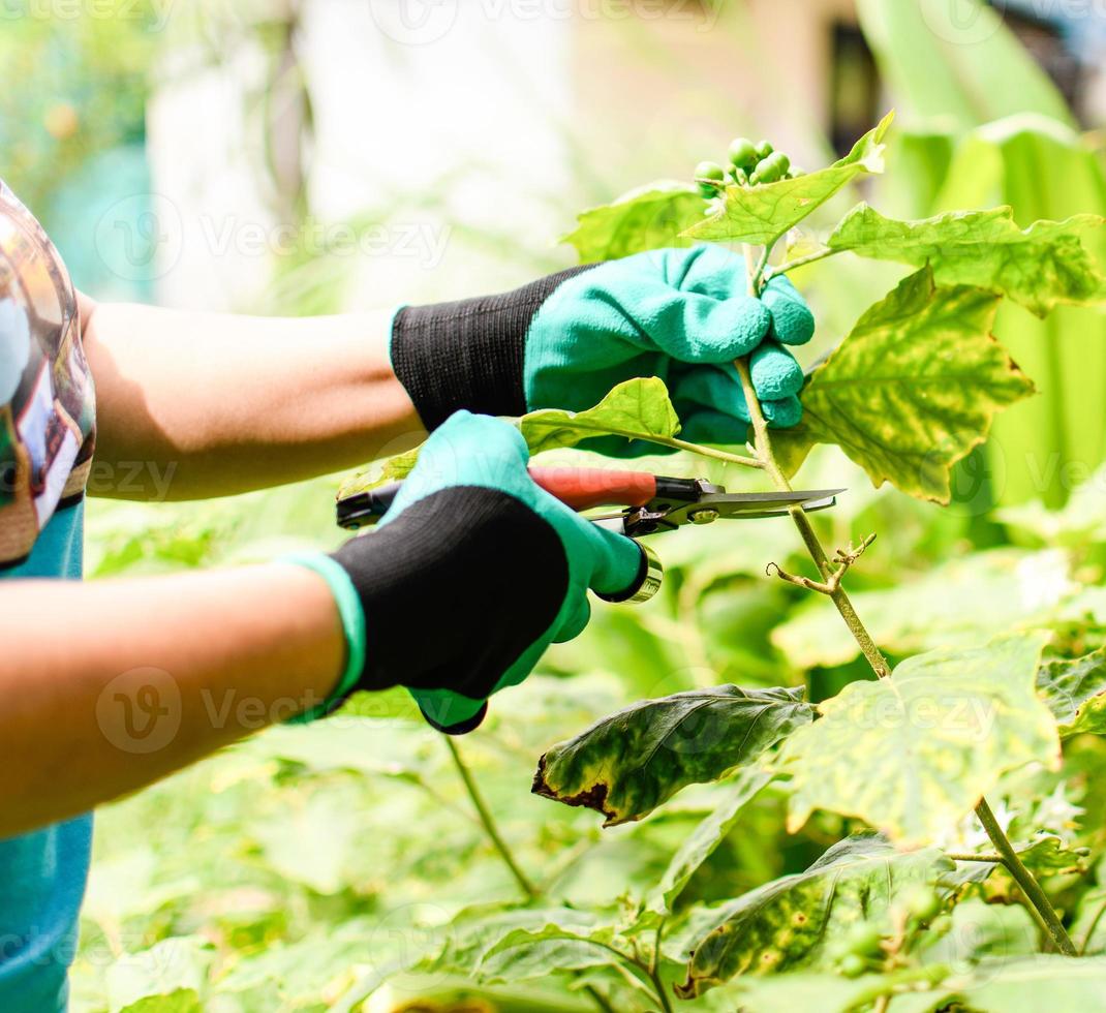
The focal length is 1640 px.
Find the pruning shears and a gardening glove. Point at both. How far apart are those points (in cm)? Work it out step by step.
Pruning shears: pixel (634, 502), depth ≈ 69.2 cm
Gardening glove: pixel (611, 345), depth ≈ 75.3 cm
Gap across the image ≈ 7.3 cm
Depth gap = 75.3 - 69.2 = 6.1 cm
Straight-line distance = √(gap across the image² + depth gap²) = √(7.3² + 6.1²) = 9.5 cm
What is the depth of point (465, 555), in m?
0.59
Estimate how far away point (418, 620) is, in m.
0.57
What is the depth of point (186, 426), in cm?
79.5
